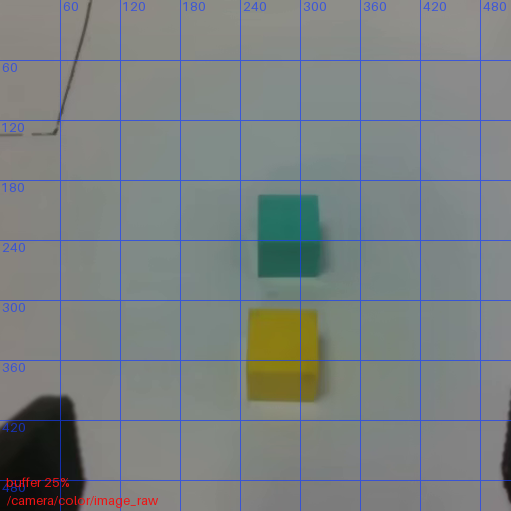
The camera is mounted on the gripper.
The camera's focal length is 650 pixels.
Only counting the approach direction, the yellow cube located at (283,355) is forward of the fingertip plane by 21 cm.
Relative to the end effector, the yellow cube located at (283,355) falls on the right.
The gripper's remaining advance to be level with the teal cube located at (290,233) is 29 cm.
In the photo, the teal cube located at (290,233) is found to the right of the gripper.
